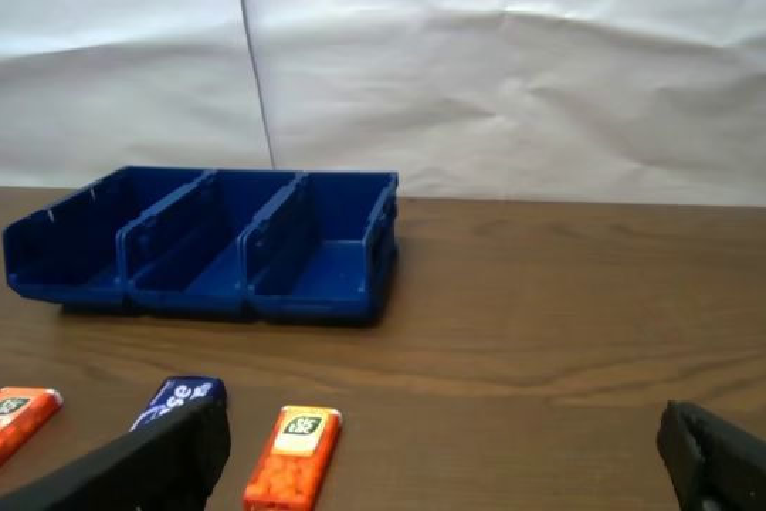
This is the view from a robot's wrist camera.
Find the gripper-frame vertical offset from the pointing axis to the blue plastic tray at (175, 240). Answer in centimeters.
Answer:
down 10.6 centimeters
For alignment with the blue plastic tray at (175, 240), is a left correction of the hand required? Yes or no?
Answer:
yes
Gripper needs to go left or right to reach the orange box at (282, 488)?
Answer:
left
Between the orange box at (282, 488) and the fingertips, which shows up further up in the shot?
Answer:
the fingertips
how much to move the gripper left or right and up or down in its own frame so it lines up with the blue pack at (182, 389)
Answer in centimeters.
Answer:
left 17.4 centimeters; down 14.0 centimeters
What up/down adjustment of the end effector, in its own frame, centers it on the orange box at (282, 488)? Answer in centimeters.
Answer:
down 15.0 centimeters
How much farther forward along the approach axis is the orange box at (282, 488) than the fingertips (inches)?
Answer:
3.3 inches
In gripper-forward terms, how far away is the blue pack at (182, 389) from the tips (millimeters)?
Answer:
145 millimeters
